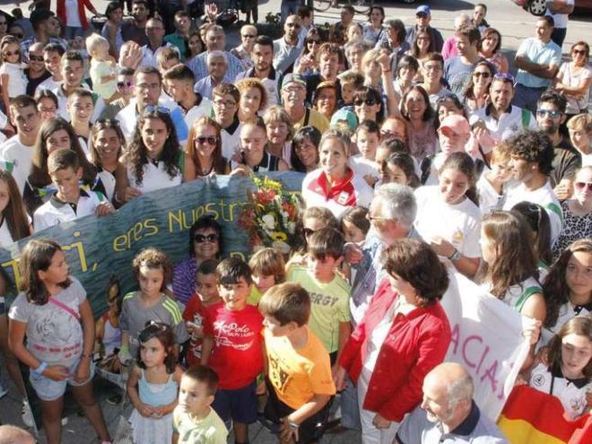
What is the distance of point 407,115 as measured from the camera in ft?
22.7

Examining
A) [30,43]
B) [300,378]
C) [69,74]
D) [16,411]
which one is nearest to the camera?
[300,378]

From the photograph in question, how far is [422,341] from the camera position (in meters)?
3.74

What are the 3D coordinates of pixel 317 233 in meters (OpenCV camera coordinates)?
(0.13, 0.07, 4.31)

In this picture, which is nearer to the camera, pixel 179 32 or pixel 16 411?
pixel 16 411

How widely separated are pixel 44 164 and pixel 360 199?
238 cm

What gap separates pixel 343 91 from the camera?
7293mm

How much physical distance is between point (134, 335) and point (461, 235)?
2203mm

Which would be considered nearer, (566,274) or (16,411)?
(566,274)

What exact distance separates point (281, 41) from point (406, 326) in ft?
23.8

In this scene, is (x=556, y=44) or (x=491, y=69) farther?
(x=556, y=44)

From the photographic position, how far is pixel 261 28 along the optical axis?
16012 mm

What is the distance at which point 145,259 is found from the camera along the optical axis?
4398 mm

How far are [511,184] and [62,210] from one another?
3267 millimetres

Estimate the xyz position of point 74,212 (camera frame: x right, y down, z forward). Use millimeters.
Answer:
(-1543, -69, 4876)

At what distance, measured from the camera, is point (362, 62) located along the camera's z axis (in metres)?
8.01

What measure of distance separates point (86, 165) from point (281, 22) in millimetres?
11290

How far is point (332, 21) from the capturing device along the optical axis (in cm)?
1958

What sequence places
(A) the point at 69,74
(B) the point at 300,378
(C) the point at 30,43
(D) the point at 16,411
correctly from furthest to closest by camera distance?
(C) the point at 30,43, (A) the point at 69,74, (D) the point at 16,411, (B) the point at 300,378

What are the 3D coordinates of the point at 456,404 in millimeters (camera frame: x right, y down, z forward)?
(722, 823, 3245)

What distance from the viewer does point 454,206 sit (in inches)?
186

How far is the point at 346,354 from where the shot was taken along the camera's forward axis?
4.26m

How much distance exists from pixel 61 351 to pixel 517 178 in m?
3.38
